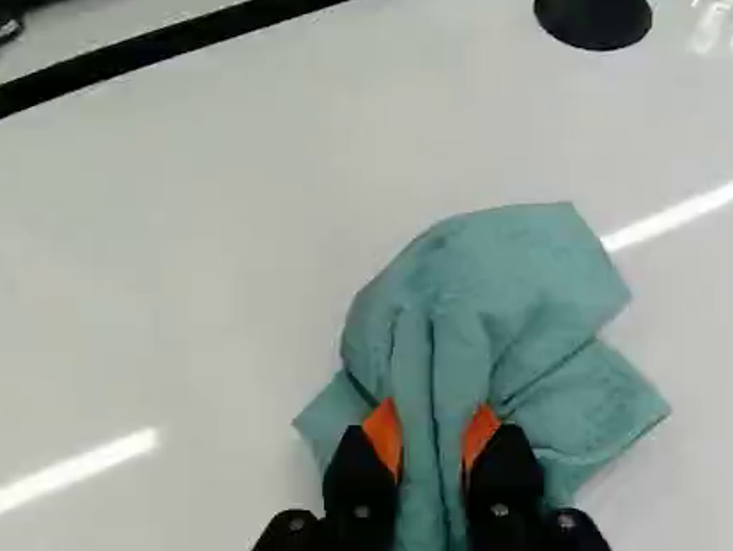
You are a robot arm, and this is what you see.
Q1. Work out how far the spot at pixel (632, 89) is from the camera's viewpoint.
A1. Approximately 29.4 cm.

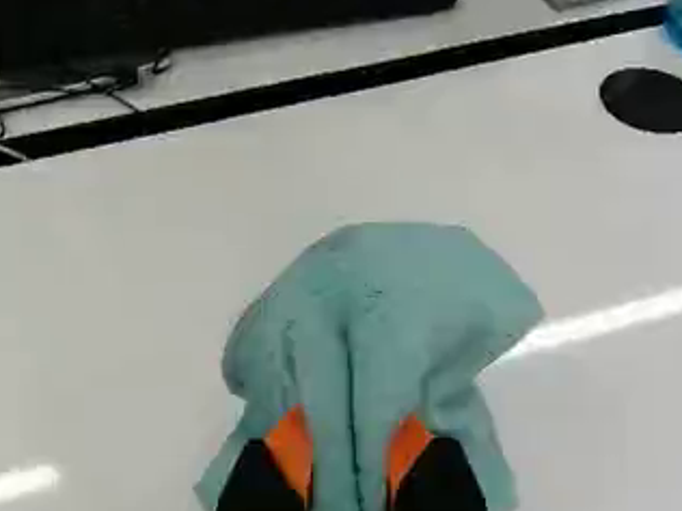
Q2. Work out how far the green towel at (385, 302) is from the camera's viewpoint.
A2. Approximately 14.6 cm.

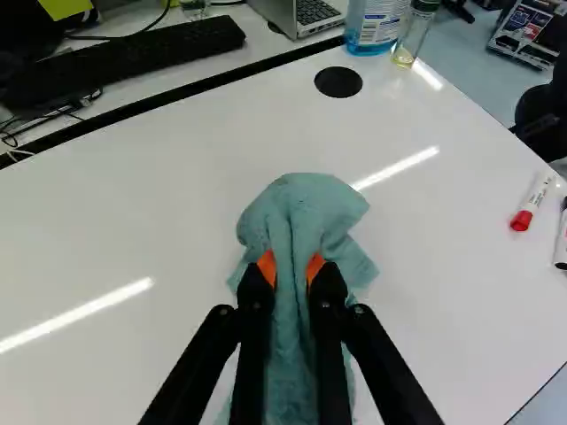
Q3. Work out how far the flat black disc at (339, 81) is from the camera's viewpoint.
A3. Approximately 39.8 cm.

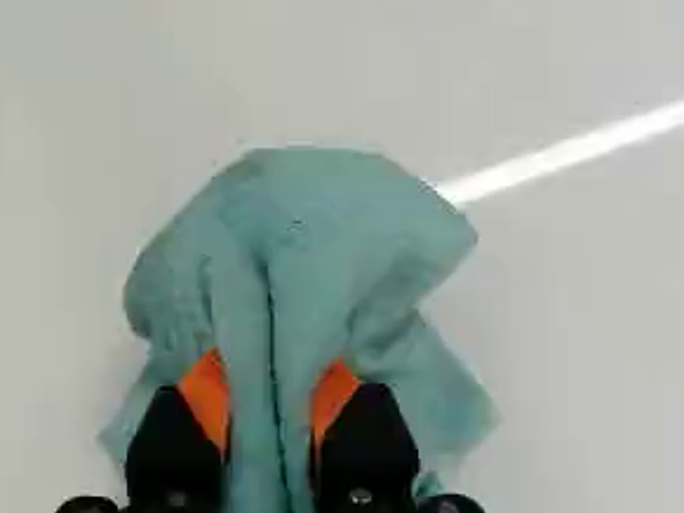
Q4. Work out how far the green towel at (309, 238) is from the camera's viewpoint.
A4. Approximately 14.5 cm.

